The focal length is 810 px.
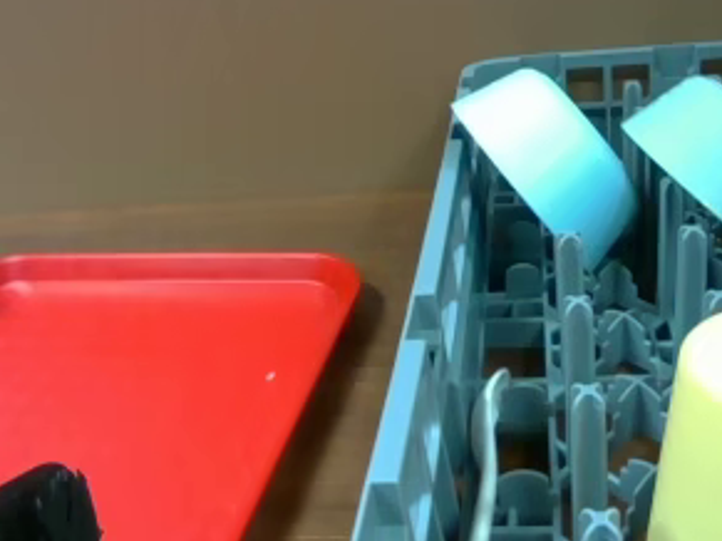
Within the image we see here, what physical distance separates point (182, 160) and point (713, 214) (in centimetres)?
42.8

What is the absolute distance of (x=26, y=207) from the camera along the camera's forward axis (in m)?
0.71

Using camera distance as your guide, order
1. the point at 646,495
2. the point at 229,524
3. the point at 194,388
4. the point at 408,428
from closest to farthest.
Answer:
the point at 408,428 → the point at 646,495 → the point at 229,524 → the point at 194,388

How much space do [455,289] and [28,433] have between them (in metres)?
0.24

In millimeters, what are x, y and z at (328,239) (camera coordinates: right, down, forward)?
(-21, -23, 584)

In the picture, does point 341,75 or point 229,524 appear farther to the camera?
point 341,75

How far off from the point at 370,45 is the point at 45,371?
0.30 metres

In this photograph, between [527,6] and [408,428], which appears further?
[527,6]

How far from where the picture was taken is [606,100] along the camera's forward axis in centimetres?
56.2

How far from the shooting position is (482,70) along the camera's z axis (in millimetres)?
558

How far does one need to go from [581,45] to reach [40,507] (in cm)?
53.9

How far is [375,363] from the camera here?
444 mm

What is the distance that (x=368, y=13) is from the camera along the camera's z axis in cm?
57.6

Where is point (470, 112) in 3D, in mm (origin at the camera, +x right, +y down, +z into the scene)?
(57, -80, 403)

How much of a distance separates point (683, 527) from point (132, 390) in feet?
1.05

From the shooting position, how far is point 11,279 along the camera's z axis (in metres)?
0.59

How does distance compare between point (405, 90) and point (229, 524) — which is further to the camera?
point (405, 90)

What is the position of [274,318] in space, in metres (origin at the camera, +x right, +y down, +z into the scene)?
(-0.049, 0.028, 0.495)

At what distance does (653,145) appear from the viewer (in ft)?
1.21

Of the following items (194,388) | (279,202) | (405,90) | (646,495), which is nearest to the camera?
(646,495)

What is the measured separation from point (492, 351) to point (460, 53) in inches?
9.90

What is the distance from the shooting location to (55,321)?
1.757 ft

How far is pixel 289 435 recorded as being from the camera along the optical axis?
1.249ft
